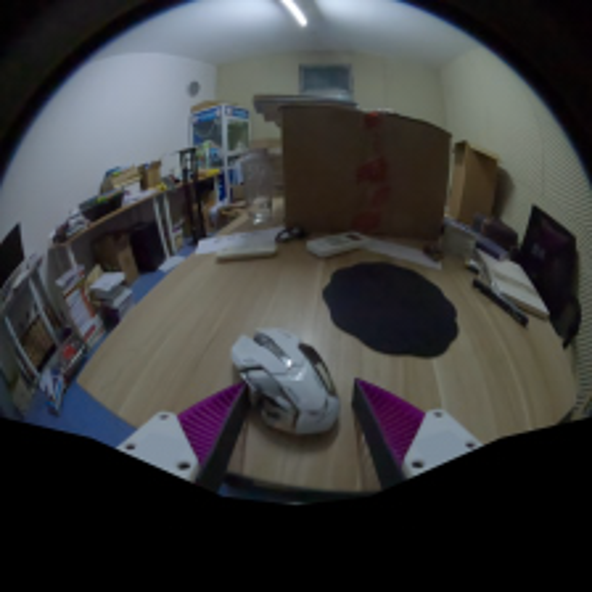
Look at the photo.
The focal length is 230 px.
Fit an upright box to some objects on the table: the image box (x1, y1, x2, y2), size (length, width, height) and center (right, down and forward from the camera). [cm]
1. white computer mouse: [233, 328, 341, 433]; [10.1, 6.3, 4.4]; [-0.9, 7.4, 18.5] cm

